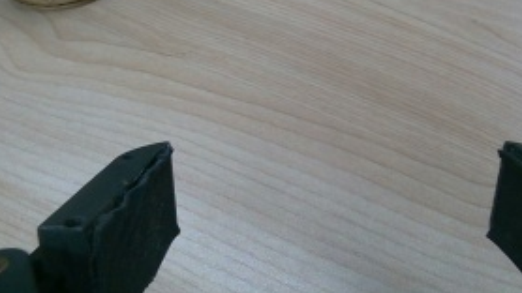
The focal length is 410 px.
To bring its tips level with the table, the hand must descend 0.048 m.
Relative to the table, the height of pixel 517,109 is 0.000 m.
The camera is 0.147 m above the table.
